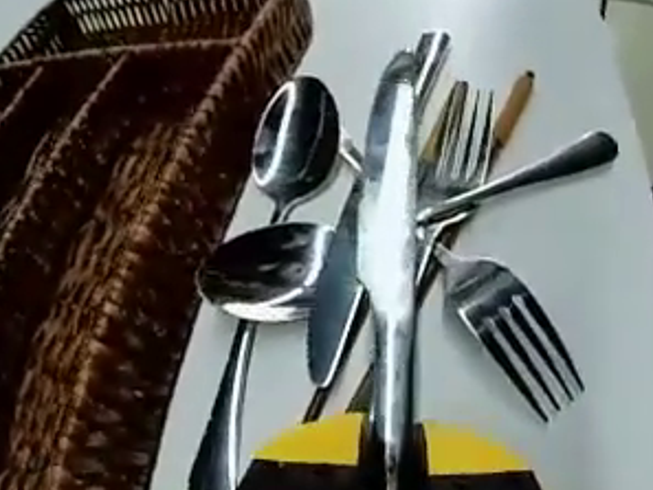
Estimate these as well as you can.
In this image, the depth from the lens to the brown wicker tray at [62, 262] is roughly 21cm.
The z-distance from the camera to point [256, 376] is 18cm.
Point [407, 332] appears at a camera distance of 13cm.
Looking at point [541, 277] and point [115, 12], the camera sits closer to point [541, 277].
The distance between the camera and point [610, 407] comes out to 14cm.
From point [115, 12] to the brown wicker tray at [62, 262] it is 24cm.
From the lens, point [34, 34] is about 32cm away.
